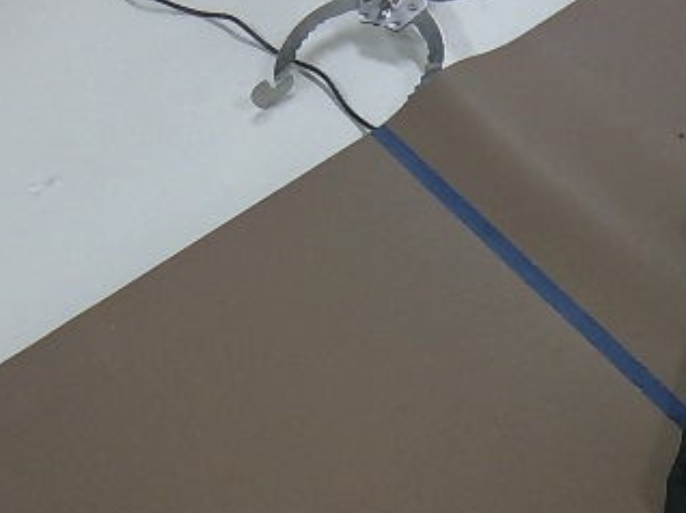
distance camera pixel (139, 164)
28.5 in

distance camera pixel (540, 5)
30.3 in

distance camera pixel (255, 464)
18.3 in

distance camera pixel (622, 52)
22.9 in

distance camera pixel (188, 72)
30.4 in

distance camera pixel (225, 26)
31.4 in

